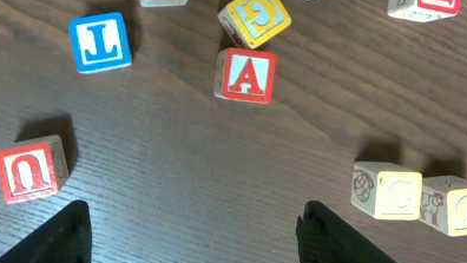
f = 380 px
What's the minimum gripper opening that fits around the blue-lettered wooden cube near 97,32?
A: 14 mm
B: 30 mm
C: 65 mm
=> B
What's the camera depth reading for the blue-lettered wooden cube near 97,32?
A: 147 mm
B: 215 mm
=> B
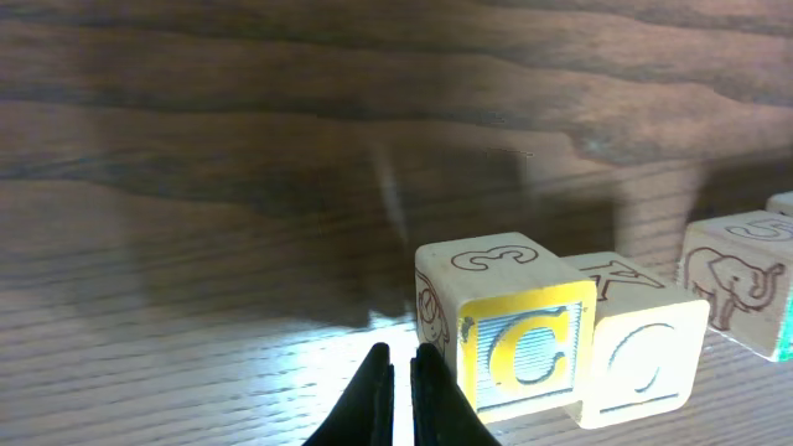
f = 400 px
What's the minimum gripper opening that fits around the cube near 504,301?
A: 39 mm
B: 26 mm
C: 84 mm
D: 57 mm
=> A
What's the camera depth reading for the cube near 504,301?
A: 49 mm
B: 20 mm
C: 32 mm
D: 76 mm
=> D
